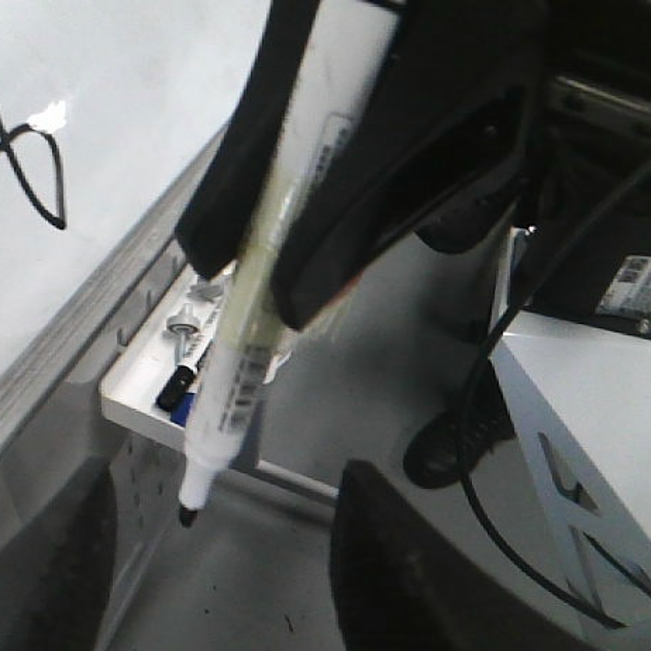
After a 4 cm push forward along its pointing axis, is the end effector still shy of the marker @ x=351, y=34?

yes

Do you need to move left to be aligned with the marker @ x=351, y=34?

no

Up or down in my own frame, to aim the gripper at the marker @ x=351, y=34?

up

